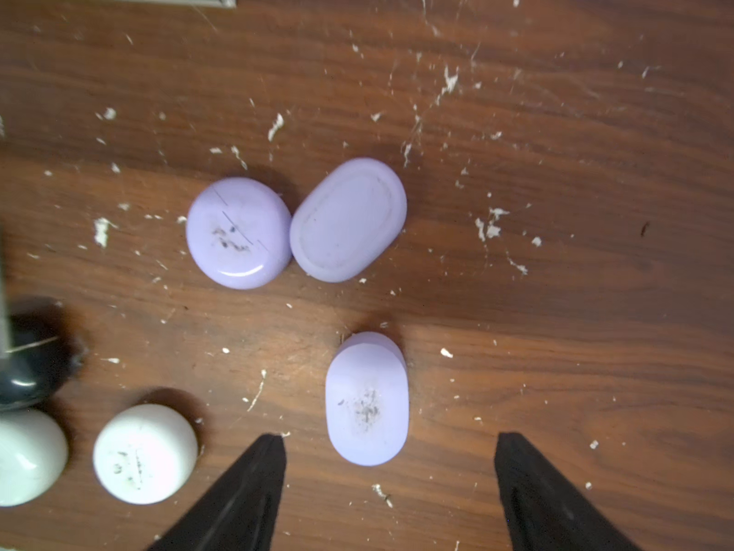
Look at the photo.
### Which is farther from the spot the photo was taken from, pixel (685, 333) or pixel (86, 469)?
Between pixel (685, 333) and pixel (86, 469), the object deeper in the scene is pixel (86, 469).

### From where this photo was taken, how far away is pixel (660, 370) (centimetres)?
The image puts pixel (660, 370) at a depth of 16.5 centimeters.

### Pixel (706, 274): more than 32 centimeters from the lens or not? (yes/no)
No.

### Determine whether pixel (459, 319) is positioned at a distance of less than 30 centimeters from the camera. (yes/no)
Yes.

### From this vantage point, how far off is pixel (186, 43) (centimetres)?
The z-distance from the camera to pixel (186, 43) is 16.3 centimeters.

